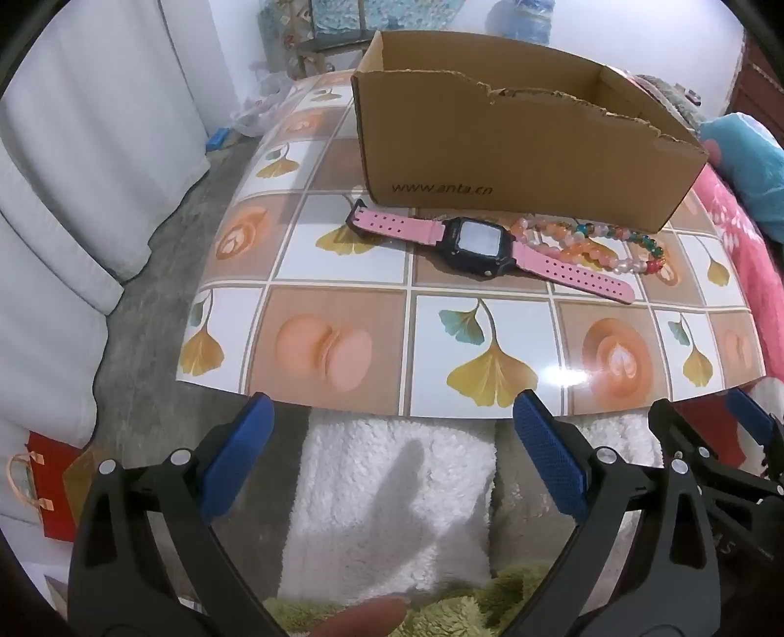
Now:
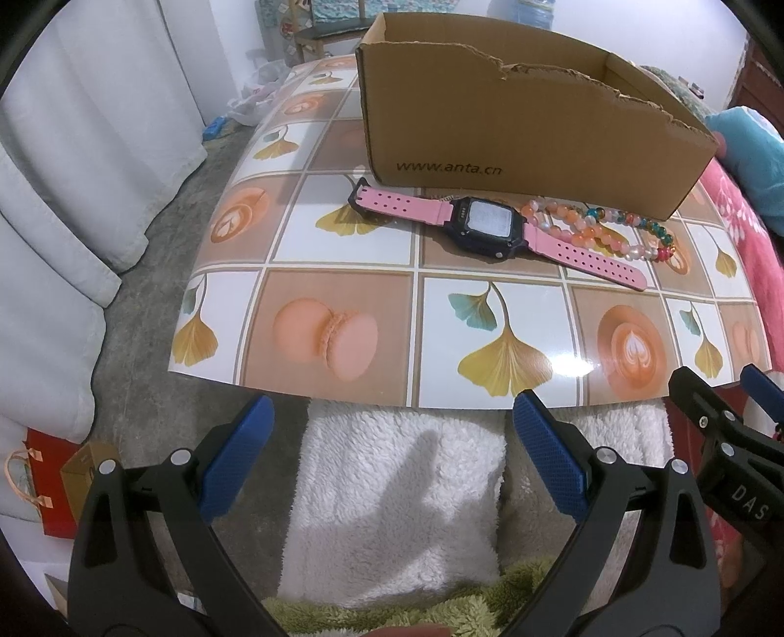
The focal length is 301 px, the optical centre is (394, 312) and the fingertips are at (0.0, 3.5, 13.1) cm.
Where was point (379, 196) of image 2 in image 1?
[375, 217]
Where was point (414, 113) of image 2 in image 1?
[407, 138]
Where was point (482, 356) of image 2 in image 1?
[470, 369]
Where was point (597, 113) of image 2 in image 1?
[583, 132]
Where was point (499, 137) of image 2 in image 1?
[489, 159]
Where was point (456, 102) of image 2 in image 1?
[446, 126]
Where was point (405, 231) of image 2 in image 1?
[399, 250]
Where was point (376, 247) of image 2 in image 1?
[372, 266]
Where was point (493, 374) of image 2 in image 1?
[479, 385]
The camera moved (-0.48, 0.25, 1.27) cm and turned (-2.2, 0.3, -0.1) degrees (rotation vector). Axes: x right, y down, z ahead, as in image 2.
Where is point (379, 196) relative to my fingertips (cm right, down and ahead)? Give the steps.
Same point in image 1: (375, 217)
Lens distortion: small
With the camera's turn undone = (375, 217) rotated by (2.2, -0.3, 0.1) degrees = (373, 204)
Shift in y = 204 - 196 = 8 px, too small to triangulate
Estimated depth ≈ 19.1 cm
Right of the camera ≈ -1.0 cm
Down from the camera ≈ -7.8 cm
From the fingertips = (right, down, depth) - fingertips = (-1.0, -7.8, 19.1) - (0.0, 3.5, 13.1) = (-1.0, -11.3, 6.0) cm
If I closed now, would that point be between the fingertips? no
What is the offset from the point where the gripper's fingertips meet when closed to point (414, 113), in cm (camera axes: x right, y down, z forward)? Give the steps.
Same point in image 1: (407, 138)
Lens distortion: too large to triangulate
Estimated depth ≈ 16.2 cm
Right of the camera ≈ 1.3 cm
Down from the camera ≈ -12.7 cm
From the fingertips = (right, down, depth) - fingertips = (1.3, -12.7, 16.2) - (0.0, 3.5, 13.1) = (1.3, -16.2, 3.1) cm
If I closed now, would that point be between the fingertips? no
